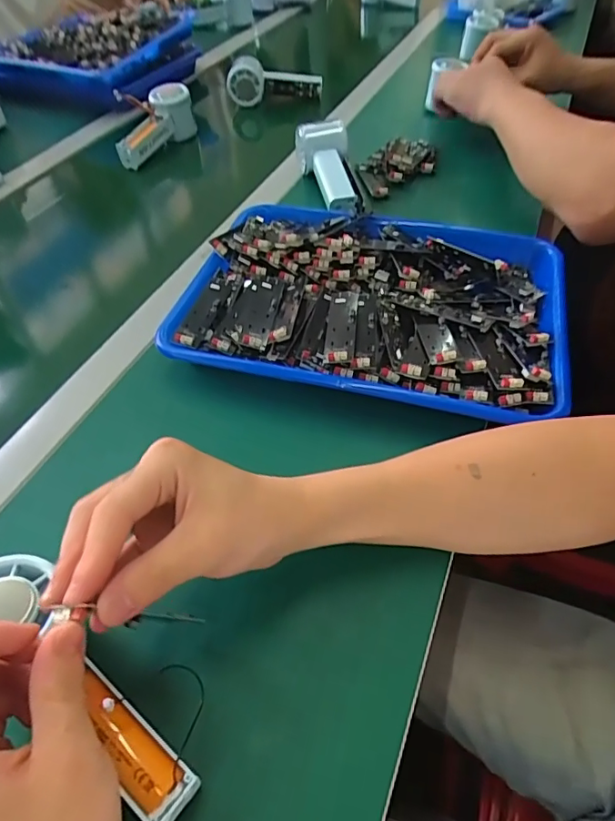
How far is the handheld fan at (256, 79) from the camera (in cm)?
84.4
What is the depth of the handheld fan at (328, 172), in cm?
62.8
